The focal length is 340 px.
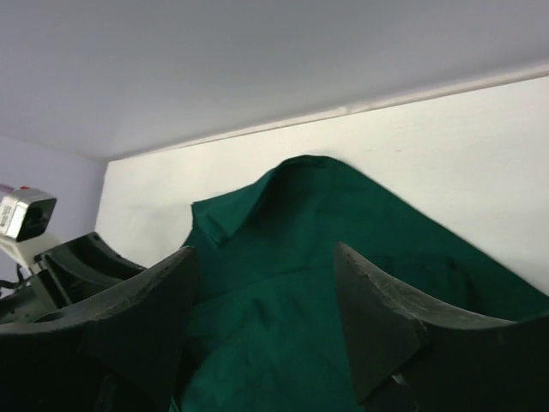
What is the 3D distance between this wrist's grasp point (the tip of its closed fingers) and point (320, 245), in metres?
0.133

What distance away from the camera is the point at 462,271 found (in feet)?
0.655

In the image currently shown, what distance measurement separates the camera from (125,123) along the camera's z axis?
44.8 centimetres

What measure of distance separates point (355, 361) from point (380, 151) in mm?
188

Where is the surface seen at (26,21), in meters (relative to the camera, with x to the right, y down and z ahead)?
(-0.185, -0.138, 0.249)

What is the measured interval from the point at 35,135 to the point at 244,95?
0.472m

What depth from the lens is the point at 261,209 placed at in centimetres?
33.4

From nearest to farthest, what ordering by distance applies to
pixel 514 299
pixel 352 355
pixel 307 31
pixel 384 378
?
1. pixel 384 378
2. pixel 352 355
3. pixel 514 299
4. pixel 307 31

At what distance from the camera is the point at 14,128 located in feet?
1.824

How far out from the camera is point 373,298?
0.288ft

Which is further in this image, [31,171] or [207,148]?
[31,171]

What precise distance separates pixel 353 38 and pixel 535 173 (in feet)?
0.429

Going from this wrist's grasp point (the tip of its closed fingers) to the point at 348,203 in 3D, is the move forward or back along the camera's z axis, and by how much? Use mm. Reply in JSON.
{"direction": "forward", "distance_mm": 113}

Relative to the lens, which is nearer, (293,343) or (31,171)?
(293,343)

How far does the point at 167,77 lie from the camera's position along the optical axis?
30.1cm

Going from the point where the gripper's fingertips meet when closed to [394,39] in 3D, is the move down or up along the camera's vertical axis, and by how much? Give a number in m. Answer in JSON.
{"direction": "up", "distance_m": 0.120}

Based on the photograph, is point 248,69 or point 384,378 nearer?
point 384,378

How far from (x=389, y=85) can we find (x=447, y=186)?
88 millimetres

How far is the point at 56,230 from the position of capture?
2.202 ft

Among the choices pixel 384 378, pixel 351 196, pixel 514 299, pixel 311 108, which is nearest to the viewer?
pixel 384 378

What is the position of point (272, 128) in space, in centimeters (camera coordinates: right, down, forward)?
(-0.4, -8.6, 36.4)

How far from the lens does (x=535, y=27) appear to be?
0.573ft

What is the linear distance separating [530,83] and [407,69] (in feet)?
0.234

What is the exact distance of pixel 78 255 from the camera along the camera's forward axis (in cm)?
30.0

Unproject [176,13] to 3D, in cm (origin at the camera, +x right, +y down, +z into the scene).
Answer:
(-6.3, -12.3, 21.2)

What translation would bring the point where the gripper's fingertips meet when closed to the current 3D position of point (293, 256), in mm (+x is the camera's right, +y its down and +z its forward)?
(20, 22, 146)

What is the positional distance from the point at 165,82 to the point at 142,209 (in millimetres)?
302
